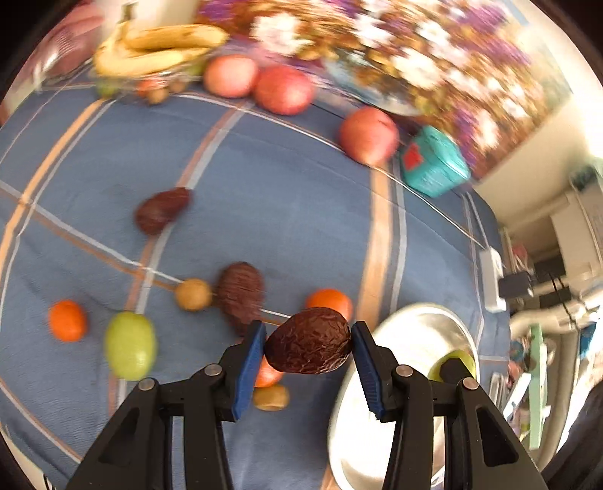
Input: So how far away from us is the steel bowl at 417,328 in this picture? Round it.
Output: 24 centimetres
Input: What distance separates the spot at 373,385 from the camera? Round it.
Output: 7 centimetres
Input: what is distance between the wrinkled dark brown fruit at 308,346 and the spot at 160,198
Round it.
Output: 16 centimetres
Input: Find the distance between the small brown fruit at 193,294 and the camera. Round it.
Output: 16 centimetres
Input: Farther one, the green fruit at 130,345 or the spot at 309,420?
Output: the spot at 309,420
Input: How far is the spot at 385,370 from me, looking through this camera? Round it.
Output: 8 centimetres
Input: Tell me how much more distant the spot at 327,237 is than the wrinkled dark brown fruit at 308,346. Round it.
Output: 13 centimetres
